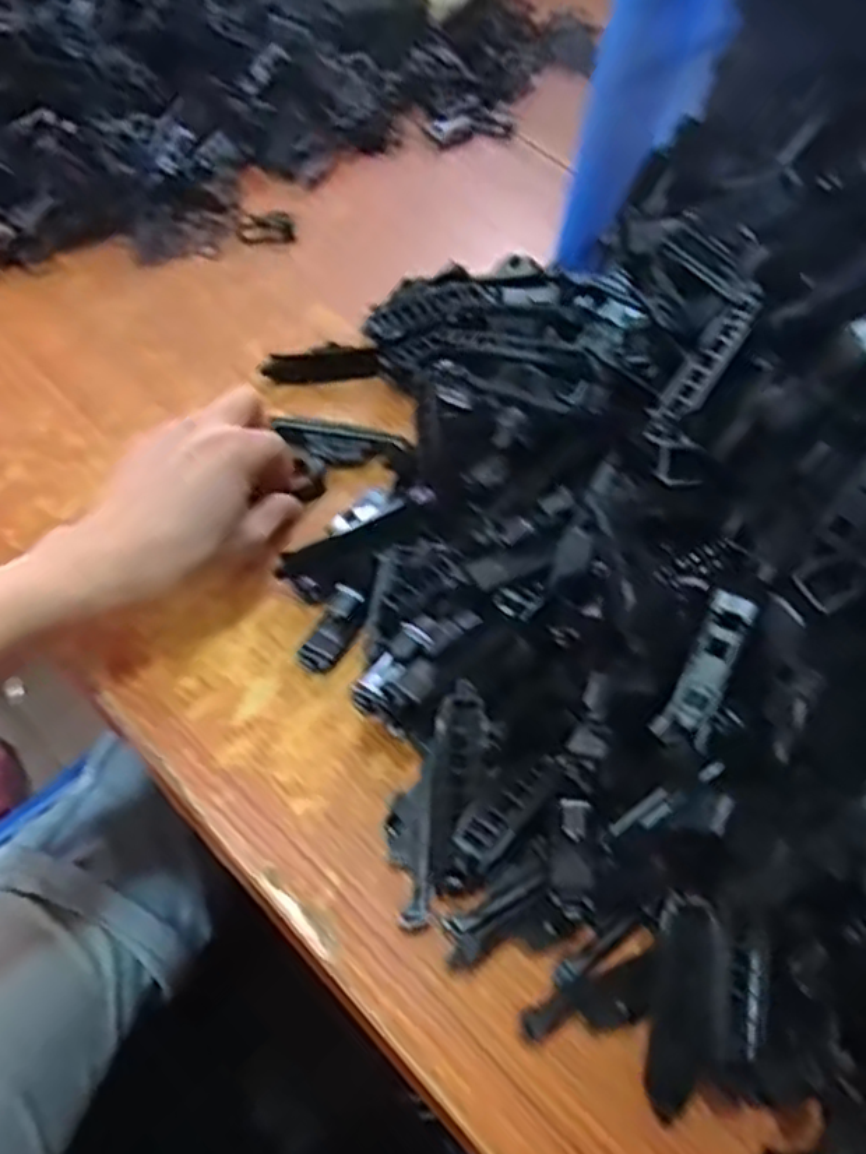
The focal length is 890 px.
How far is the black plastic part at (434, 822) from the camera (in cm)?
36.4
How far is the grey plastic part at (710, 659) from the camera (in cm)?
33.6
